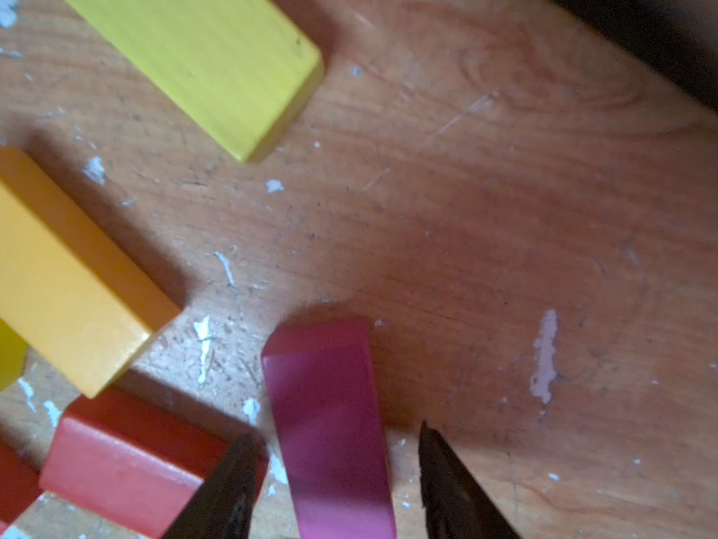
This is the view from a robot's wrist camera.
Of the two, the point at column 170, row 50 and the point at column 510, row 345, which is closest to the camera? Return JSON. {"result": "point at column 170, row 50"}
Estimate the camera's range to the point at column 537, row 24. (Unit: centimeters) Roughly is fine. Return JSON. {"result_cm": 8}
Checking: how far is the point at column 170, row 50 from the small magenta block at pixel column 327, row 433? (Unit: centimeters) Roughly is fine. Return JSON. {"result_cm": 9}
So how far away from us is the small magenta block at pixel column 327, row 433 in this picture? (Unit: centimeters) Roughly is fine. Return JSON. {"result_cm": 9}
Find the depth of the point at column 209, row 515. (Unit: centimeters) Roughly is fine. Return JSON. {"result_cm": 6}
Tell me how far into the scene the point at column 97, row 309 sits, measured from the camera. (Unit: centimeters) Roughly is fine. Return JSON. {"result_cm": 8}
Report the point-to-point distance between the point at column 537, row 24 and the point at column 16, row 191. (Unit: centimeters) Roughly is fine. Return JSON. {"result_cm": 13}
